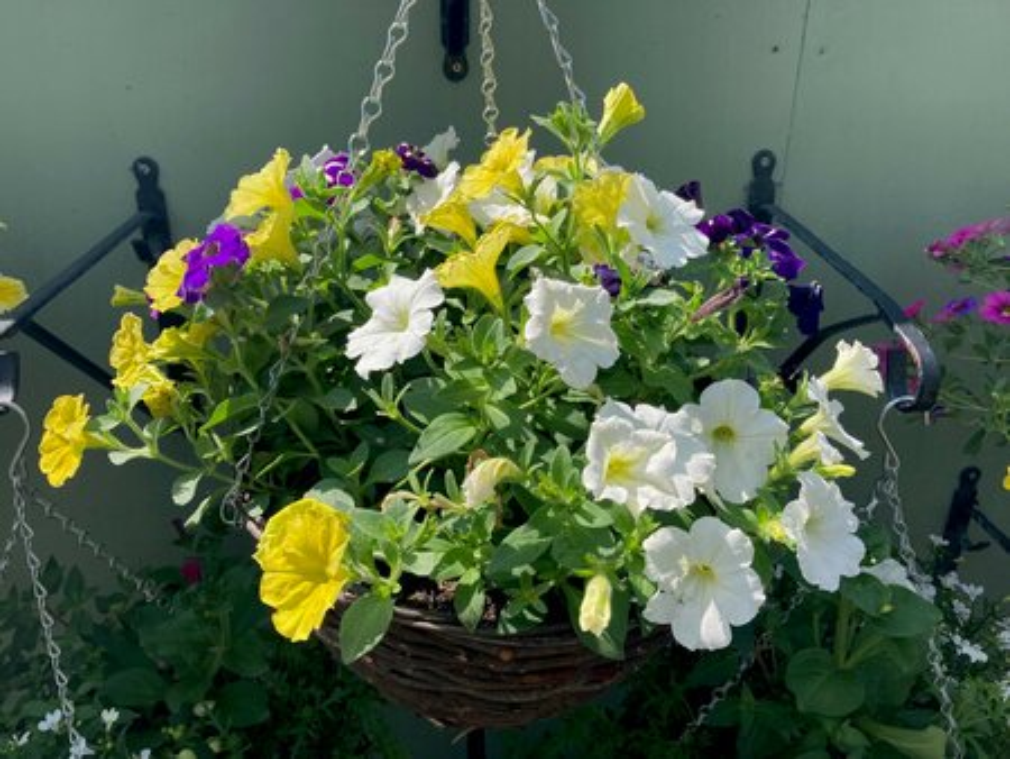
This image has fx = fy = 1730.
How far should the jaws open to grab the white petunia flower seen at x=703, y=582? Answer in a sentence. Side to side, the width of the white petunia flower seen at x=703, y=582 is about 6.7 cm.
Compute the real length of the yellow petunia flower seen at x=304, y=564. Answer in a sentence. The length of the yellow petunia flower seen at x=304, y=564 is about 7.4 cm.
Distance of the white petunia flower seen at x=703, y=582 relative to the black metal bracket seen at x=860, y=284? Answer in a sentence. The distance separating the black metal bracket seen at x=860, y=284 and the white petunia flower seen at x=703, y=582 is roughly 41.9 cm.
